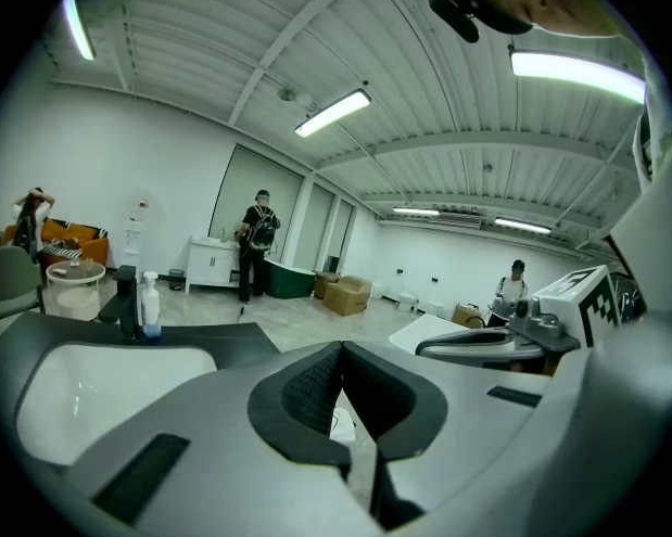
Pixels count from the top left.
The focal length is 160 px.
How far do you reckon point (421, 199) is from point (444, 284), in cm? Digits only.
253.6

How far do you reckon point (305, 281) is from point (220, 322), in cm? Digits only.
191.9

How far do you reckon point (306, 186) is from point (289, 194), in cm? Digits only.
47.7

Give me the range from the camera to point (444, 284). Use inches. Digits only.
167.0

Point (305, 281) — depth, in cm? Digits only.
343.7

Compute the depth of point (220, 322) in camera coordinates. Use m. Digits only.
1.708

